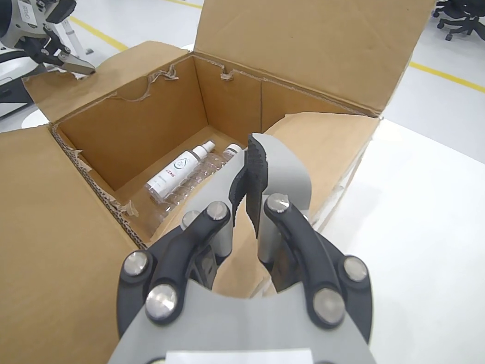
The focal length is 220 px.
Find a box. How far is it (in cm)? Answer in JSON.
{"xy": [311, 69], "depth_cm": 26.5}
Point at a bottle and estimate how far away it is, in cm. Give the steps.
Pixel: (179, 169)
Edges: (151, 194), (211, 141)
Size in pixels = sqrt((211 - 151)**2 + (194 - 141)**2) = 80 px
Physical size ~ 13.4 cm
Depth = focal length * physical size / size in pixels = 220 * 13.4 / 80 = 36.9 cm
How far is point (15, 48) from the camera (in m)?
0.259
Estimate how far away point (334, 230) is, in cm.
31.1
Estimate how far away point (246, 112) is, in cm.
37.1
